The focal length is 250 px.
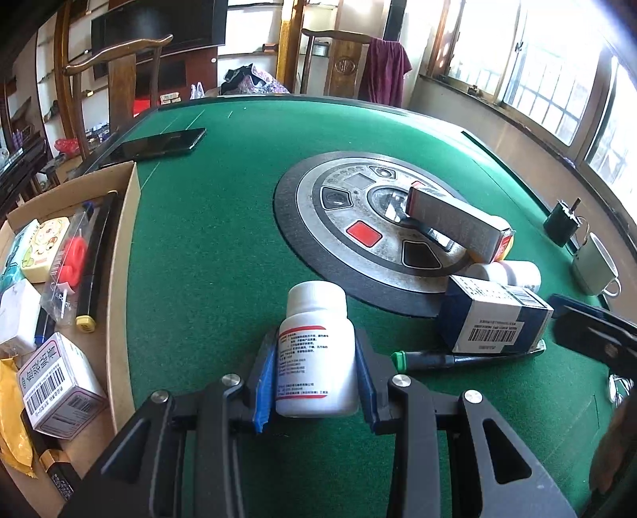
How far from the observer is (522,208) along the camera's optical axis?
0.961 feet

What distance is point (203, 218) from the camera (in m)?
0.177

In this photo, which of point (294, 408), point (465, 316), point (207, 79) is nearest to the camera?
point (294, 408)

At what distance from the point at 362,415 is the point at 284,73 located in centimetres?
212.4

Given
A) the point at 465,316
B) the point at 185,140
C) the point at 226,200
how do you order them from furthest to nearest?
1. the point at 185,140
2. the point at 226,200
3. the point at 465,316

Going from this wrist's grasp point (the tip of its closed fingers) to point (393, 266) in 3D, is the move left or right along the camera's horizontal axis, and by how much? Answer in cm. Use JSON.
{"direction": "right", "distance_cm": 5.5}

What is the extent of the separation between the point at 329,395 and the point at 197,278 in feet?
0.358

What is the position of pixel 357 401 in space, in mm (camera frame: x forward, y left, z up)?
(88, -16, -53)

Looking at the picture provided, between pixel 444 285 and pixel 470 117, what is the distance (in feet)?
5.253

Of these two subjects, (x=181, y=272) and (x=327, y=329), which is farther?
(x=181, y=272)

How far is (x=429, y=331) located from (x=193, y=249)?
167mm

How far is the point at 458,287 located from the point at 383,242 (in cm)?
7.4

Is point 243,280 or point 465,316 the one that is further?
point 243,280

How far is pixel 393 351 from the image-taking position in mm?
129

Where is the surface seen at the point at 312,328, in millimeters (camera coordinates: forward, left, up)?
(102, 2, -25)

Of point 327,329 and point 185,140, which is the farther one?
point 185,140

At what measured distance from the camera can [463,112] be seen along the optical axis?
3.743 ft

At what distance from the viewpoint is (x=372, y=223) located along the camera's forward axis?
0.194m

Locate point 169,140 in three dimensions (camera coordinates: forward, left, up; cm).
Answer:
(25.1, 19.7, 17.1)

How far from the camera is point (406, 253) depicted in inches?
6.99

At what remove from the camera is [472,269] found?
150 mm

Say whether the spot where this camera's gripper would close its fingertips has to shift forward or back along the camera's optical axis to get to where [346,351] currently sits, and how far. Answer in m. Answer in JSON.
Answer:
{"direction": "back", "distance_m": 0.034}

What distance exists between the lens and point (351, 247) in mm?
174

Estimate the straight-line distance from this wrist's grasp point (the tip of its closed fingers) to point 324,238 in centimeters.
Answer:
7.4

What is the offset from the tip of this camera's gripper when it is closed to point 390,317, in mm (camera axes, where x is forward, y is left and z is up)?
(13, -45, 5)

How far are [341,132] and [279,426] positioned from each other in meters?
0.363

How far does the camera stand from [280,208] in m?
0.192
